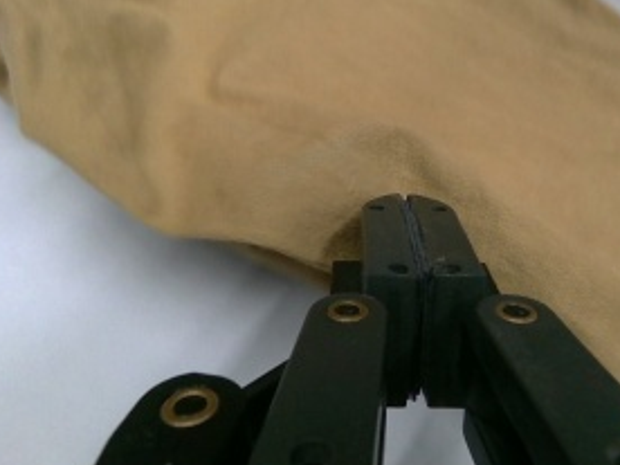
What distance is the spot at [441, 12] from the camera at (cm)? Format: JSON
Answer: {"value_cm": 18.3}
What distance is the spot at [201, 259] from the camera at (cm)? Format: JSON
Answer: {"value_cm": 11.4}
What distance is the spot at [600, 165] from the camera at (cm)? Format: JSON
Answer: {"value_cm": 15.4}
What distance is the spot at [259, 254] from the camera at (cm)? Format: JSON
Answer: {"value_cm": 11.8}
What distance is the spot at [598, 272] from the camera at (cm)? Format: JSON
Answer: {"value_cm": 13.0}
What distance is the spot at [342, 21] from the camera at (cm)? Format: JSON
Answer: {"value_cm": 17.1}
Tell me the distance from the camera to the spot at [578, 295]. Report lengths in cm. Format: JSON
Answer: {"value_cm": 12.4}
